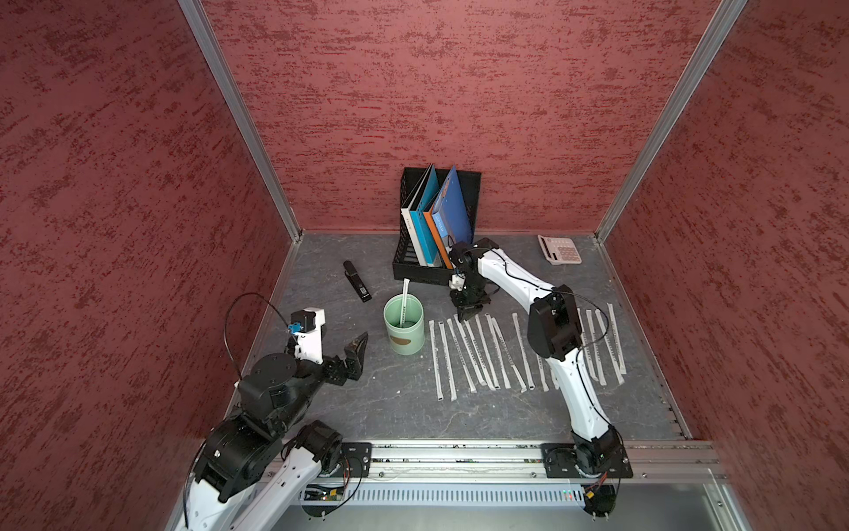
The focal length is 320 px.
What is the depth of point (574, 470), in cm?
74.0
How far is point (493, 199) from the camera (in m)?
1.132
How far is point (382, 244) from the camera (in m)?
1.201
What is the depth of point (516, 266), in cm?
69.2
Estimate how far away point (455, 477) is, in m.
0.744
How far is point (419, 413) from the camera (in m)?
0.825
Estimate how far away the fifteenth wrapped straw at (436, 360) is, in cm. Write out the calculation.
Actual span: about 23.7 cm
Edges: (430, 319), (441, 401)
Span in the image = sqrt((441 - 430)^2 + (401 - 319)^2) = 83 px
Distance from the camera = focal length * actual span / span in the image = 320 * 23.7 / 83 = 91.4 cm
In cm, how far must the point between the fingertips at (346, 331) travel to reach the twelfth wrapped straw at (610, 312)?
82.1
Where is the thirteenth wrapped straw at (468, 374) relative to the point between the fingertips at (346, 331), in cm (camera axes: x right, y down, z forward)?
27.4, 16.9, 24.3
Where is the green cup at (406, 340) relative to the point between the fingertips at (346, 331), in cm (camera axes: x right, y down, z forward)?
10.2, 7.1, 22.0
